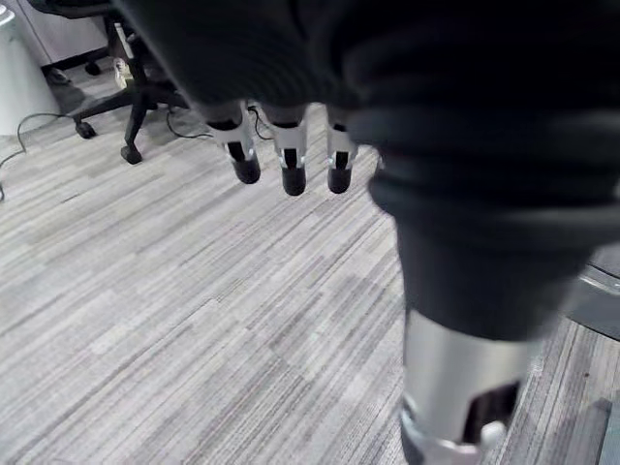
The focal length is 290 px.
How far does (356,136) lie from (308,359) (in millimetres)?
615

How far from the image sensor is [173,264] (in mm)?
774

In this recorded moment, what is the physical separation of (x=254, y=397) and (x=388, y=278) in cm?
41.6

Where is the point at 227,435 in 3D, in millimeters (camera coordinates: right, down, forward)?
(-164, 352, 525)

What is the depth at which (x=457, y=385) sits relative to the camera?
6.9cm

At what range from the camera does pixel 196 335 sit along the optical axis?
0.648 metres

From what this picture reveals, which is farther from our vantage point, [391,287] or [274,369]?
[391,287]

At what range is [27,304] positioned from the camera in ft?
2.271

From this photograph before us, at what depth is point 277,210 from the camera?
92.1 cm

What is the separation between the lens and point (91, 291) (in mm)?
719

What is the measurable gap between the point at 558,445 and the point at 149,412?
748mm

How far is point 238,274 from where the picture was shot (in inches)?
29.81

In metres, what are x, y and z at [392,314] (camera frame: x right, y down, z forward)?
(0.176, 0.176, 0.688)

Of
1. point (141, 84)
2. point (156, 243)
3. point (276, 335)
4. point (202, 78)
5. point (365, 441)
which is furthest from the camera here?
point (141, 84)

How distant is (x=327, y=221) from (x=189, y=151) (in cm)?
64.5

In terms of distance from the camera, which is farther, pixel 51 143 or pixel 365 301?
pixel 51 143

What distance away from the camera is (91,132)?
1184 millimetres

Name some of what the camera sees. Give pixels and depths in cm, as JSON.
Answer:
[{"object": "floor", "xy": [194, 321], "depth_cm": 67.0}]
